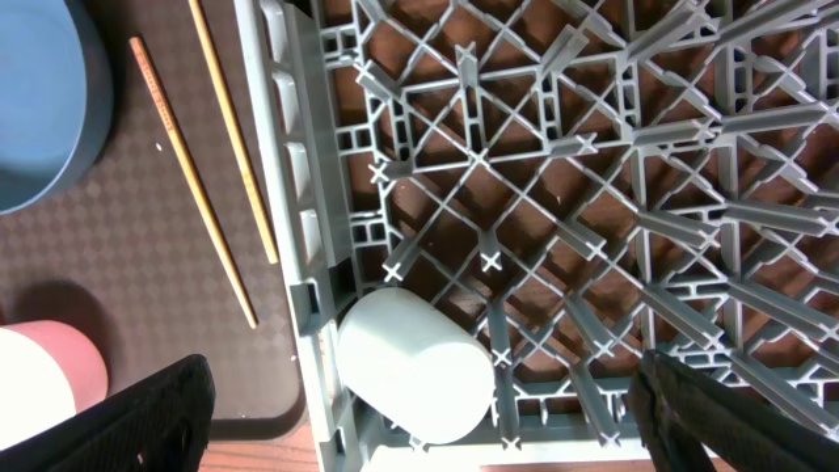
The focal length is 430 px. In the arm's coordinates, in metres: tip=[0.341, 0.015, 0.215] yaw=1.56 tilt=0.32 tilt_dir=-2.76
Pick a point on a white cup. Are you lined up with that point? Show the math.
White cup: at (414, 366)
Spot straight below the gripper: (455, 243)
Error right in the image: about -0.016 m
Error up in the image: about -0.046 m
Image right, in the arm's axes = (cos(yaw), sin(yaw)) = (cos(1.56), sin(1.56)) = (0.011, 1.000)
Image up, in the arm's axes = (-sin(yaw), cos(yaw)) = (-1.000, 0.011)
Move = error right * image right + error up * image up = -0.016 * (0.011, 1.000) + (-0.046) * (-1.000, 0.011) = (0.046, -0.017) m
Goal = tip + move = (0.341, 0.015) + (0.046, -0.017) = (0.387, -0.002) m
Length of the move = sqrt(0.046^2 + (-0.017)^2) = 0.049 m
Lined up (within 0.02 m)? 0.049 >= 0.02, so no
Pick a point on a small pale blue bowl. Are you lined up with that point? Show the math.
Small pale blue bowl: at (57, 87)
Spot straight below the gripper: (455, 243)
Error right in the image: about -0.317 m
Error up in the image: about 0.118 m
Image right, in the arm's axes = (cos(yaw), sin(yaw)) = (cos(1.56), sin(1.56)) = (0.011, 1.000)
Image up, in the arm's axes = (-sin(yaw), cos(yaw)) = (-1.000, 0.011)
Move = error right * image right + error up * image up = -0.317 * (0.011, 1.000) + 0.118 * (-1.000, 0.011) = (-0.121, -0.316) m
Goal = tip + move = (0.341, 0.015) + (-0.121, -0.316) = (0.220, -0.301) m
Length of the move = sqrt((-0.121)^2 + (-0.316)^2) = 0.338 m
Lined up (within 0.02 m)? 0.338 >= 0.02, so no
